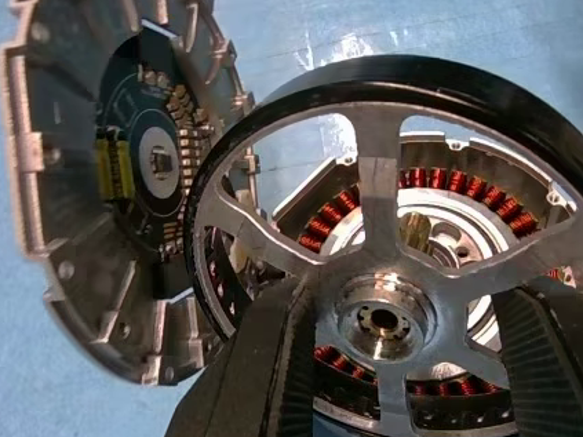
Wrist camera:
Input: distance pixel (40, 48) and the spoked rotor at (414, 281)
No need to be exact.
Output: Around 3 inches.
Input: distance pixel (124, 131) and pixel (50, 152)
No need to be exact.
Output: Around 1 inch.
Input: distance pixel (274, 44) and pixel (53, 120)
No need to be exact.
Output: Around 7 inches.
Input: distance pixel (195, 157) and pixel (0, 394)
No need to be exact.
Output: Around 5 inches.
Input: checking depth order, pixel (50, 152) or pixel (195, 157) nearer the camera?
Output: Pixel (50, 152).
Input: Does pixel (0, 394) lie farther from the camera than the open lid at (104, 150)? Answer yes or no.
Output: Yes.
